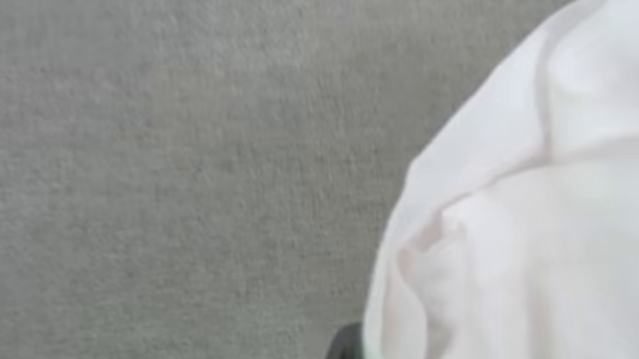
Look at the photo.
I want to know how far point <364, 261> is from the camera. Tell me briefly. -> Depth: 19.0 centimetres.
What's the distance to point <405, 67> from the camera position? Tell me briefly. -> It's 20.5 centimetres away.
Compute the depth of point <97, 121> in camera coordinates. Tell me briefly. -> About 20.0 centimetres.
